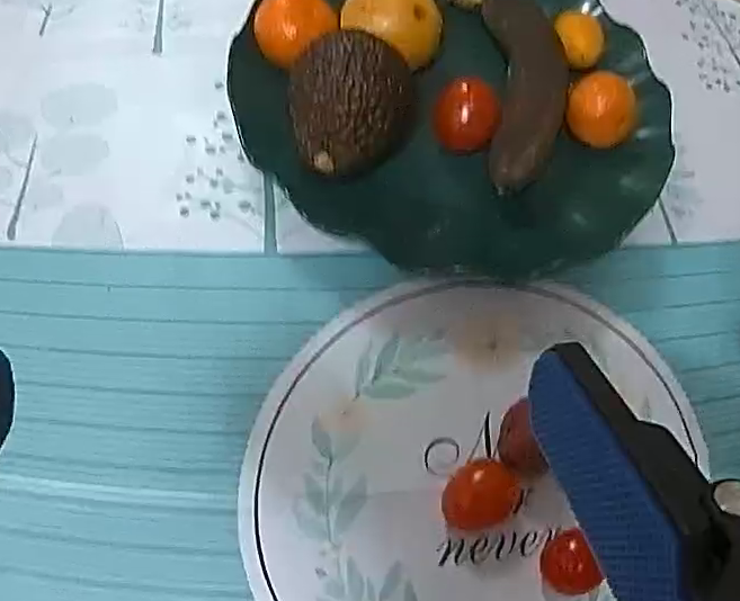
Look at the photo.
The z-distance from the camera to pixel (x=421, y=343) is 30.4 cm.
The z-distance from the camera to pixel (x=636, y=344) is 31.3 cm.
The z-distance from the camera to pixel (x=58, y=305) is 29.2 cm.
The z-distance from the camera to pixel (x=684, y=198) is 35.5 cm.
